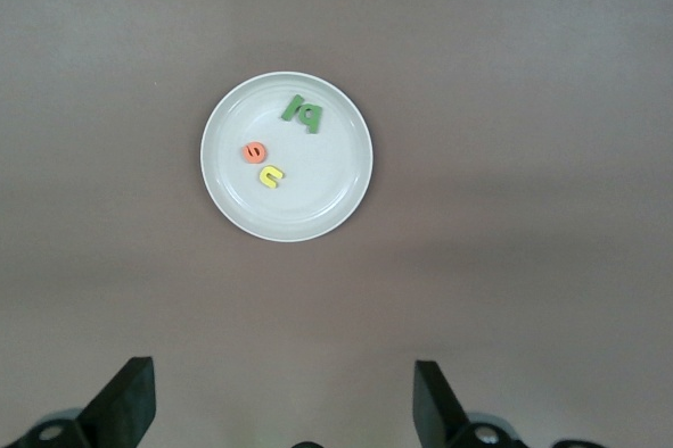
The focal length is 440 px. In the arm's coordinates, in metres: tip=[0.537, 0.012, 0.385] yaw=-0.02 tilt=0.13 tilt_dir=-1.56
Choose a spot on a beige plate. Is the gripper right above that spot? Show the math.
Beige plate: pixel (326, 180)
Where the gripper would land: (303, 180)
Error right in the picture ~ 0.028 m
Error up in the picture ~ 0.000 m
Picture right, in the arm's axes = (cos(yaw), sin(yaw)) = (cos(-0.02), sin(-0.02)) = (1.000, -0.020)
Picture up, in the arm's axes = (-sin(yaw), cos(yaw)) = (0.020, 1.000)
Move = error right * picture right + error up * picture up = 0.028 * (1.000, -0.020) + 0.000 * (0.020, 1.000) = (0.028, -0.001) m
Goal = tip + move = (0.537, 0.012) + (0.028, -0.001) = (0.565, 0.011) m
Length of the move = sqrt(0.028**2 + (-0.001)**2) = 0.028 m
Lined up (within 0.02 m)? 0.028 >= 0.02, so no
